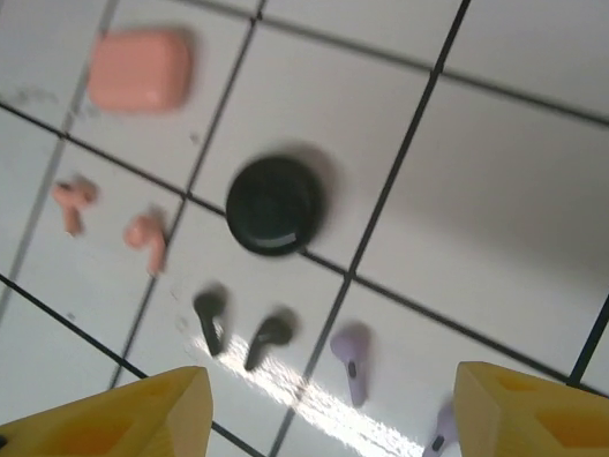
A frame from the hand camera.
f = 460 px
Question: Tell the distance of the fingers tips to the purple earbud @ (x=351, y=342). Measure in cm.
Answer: 11.5

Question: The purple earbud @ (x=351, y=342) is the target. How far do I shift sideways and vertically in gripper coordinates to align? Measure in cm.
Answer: 1.1 right and 6.9 down

